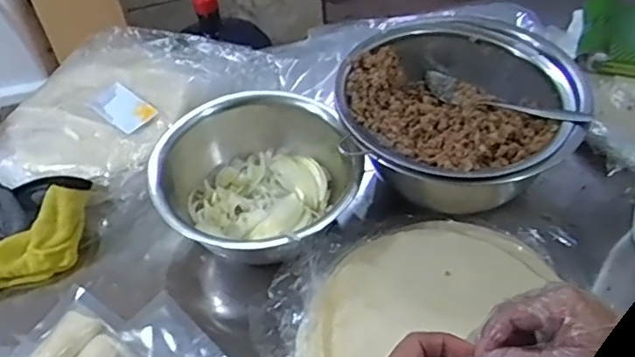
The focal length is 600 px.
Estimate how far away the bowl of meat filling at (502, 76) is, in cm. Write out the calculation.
Edges: (335, 106), (594, 106)
Actual span ~ 24.9 cm
Span in the image = 594 - 335 = 259 px
Depth = focal length * actual span / span in the image = 600 * 24.9 / 259 = 57.7 cm
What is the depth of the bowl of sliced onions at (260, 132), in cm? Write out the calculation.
Edges: (146, 172), (364, 172)
Actual span ~ 20.6 cm
Span in the image = 364 - 146 = 218 px
Depth = focal length * actual span / span in the image = 600 * 20.6 / 218 = 56.7 cm
